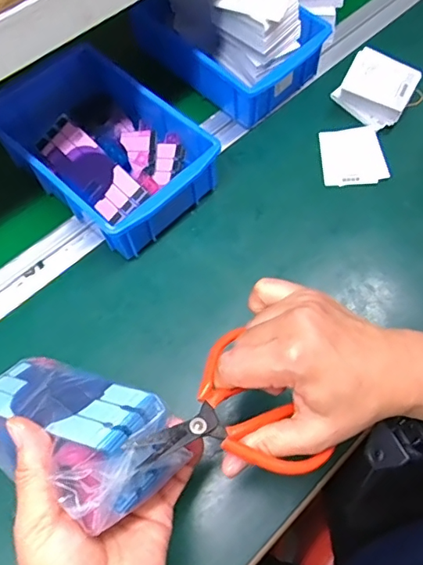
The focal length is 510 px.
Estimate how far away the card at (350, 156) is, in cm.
55.5
